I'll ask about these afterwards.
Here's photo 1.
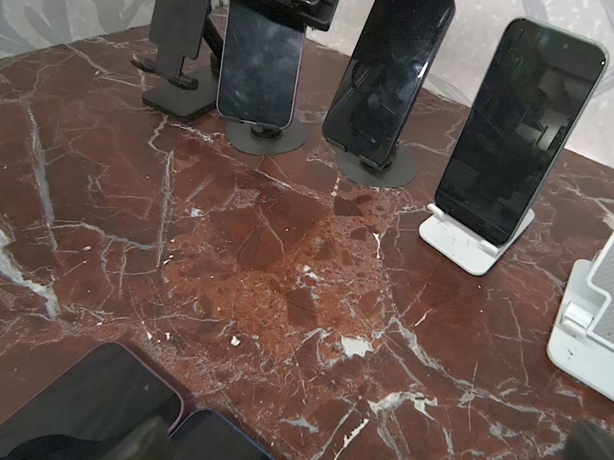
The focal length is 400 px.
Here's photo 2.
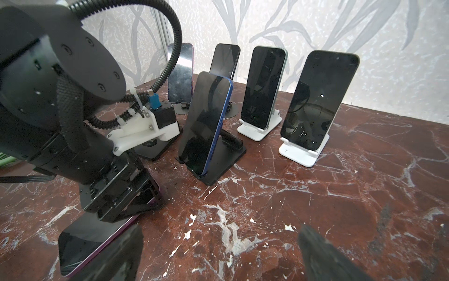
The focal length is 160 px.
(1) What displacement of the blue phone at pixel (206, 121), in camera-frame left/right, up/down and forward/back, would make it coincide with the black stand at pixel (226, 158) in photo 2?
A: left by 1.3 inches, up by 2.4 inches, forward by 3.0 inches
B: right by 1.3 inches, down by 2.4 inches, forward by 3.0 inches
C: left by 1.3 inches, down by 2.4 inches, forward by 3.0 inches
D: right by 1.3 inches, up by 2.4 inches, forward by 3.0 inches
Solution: B
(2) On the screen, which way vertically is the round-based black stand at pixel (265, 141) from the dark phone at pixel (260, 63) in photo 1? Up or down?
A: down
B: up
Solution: A
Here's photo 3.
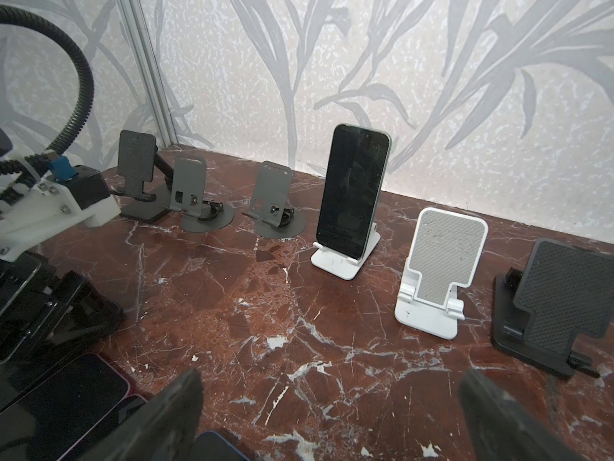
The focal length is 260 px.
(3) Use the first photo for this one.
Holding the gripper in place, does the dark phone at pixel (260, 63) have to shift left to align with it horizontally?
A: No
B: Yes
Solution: A
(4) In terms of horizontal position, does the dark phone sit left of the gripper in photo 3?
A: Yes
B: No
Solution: A
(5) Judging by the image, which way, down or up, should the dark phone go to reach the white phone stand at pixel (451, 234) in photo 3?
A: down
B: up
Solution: B
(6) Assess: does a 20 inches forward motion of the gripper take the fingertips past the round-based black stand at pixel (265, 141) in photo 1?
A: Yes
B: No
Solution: A
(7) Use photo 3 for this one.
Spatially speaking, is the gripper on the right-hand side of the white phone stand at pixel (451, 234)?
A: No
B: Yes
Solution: A
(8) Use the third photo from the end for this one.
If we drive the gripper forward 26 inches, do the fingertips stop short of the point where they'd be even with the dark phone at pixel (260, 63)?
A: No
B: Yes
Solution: A
